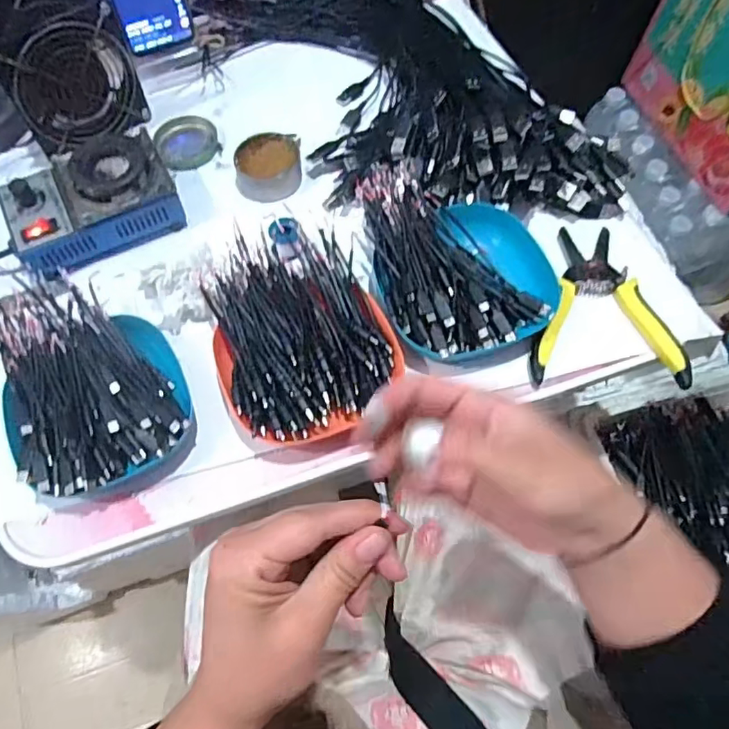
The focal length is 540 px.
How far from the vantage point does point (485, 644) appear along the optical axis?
1.358ft

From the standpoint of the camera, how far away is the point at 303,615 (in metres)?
0.230

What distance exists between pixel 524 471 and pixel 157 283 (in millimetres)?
345

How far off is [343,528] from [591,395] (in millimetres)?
602

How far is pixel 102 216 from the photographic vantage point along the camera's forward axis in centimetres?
47.3

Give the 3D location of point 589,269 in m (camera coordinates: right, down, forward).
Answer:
(0.190, -0.079, 0.488)

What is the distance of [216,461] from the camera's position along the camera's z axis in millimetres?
408

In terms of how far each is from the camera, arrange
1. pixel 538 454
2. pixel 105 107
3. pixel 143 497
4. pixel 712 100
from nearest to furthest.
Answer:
1. pixel 538 454
2. pixel 143 497
3. pixel 105 107
4. pixel 712 100

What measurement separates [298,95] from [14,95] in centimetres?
27.5

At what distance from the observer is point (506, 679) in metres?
0.394

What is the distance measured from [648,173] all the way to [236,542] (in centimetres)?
97.0

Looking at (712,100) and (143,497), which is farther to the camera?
(712,100)

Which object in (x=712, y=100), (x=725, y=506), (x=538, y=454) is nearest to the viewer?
(x=538, y=454)

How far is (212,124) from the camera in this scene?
0.571m

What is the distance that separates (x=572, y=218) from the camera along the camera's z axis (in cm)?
52.6

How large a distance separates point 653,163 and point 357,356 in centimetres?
78.1

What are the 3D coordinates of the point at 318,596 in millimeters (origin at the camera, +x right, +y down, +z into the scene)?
(-21, 106, 234)

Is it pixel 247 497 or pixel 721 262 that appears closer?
pixel 247 497

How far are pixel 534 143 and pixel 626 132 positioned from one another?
63.6cm

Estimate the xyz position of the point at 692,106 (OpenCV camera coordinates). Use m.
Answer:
(0.491, -0.385, 0.900)

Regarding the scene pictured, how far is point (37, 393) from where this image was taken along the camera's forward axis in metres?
0.386

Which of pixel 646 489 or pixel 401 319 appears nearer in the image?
pixel 401 319

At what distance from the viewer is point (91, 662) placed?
783 millimetres
